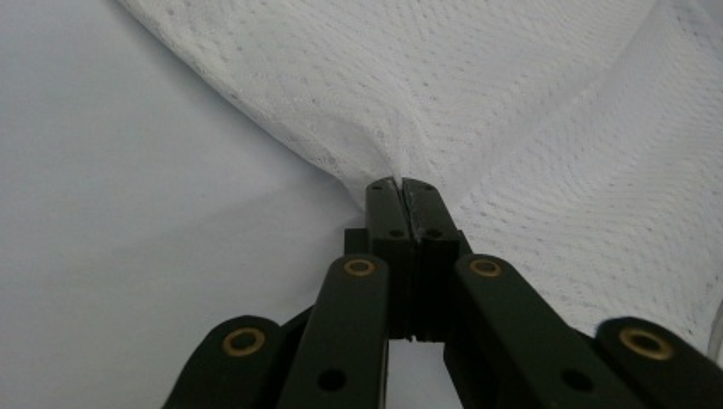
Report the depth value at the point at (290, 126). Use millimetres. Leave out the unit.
112
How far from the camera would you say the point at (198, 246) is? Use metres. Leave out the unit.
0.106
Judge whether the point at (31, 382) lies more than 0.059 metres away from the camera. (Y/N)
Y
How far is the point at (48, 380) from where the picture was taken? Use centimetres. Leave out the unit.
8.6
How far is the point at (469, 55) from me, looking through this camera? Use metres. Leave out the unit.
0.167
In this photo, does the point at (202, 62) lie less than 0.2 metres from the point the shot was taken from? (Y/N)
Y
